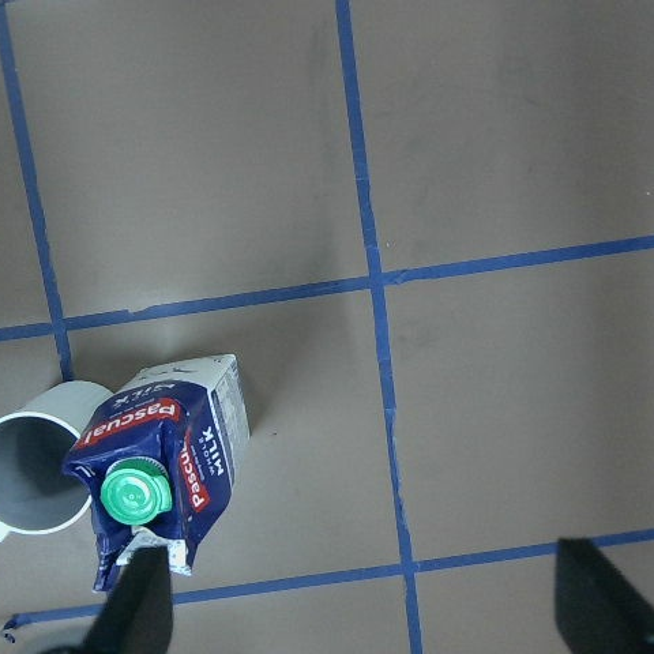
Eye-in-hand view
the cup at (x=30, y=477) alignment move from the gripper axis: left by 219 mm and down by 86 mm
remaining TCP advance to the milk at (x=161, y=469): 152 mm
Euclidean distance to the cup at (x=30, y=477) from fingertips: 377 mm
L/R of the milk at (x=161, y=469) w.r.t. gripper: left
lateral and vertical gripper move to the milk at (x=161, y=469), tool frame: left by 87 mm and down by 30 mm
